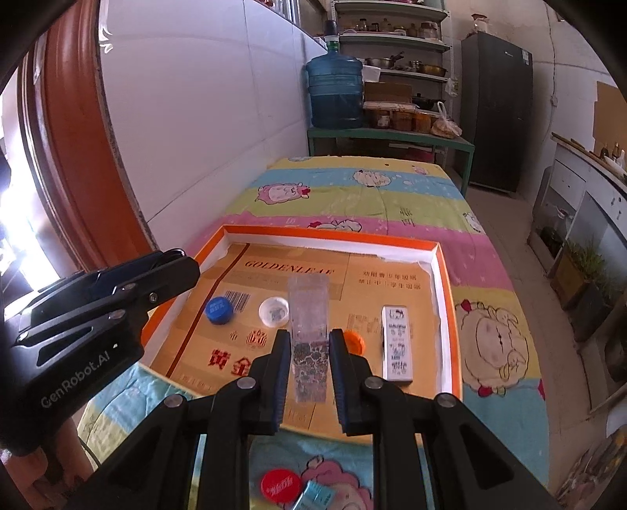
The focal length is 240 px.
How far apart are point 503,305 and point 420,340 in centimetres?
13.6

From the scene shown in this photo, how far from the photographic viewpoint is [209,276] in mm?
293

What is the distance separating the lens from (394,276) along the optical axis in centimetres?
27.4

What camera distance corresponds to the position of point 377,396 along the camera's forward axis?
0.072m

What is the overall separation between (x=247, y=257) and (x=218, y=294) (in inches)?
2.98

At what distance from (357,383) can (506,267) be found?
1361 millimetres

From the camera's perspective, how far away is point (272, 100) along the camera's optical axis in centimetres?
61.6

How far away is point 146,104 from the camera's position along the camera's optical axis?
222 mm

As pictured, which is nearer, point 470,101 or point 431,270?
point 431,270

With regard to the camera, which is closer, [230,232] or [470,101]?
[230,232]

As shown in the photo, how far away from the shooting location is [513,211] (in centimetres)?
138.8

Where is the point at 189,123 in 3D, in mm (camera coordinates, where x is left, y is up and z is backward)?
(217, 267, -326)

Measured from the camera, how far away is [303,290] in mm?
132

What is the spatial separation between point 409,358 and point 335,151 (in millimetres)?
1785

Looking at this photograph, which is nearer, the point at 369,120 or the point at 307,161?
the point at 307,161

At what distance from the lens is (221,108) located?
1.310ft

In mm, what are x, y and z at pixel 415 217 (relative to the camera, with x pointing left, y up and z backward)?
(-176, 96, -376)

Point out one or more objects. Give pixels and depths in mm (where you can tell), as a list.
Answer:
- clear plastic box (308,334)
- white cap (273,311): 235 mm
- orange cap (355,340): 204 mm
- blue cap (218,310): 235 mm
- red cap (280,487)
- light blue packet (314,496)
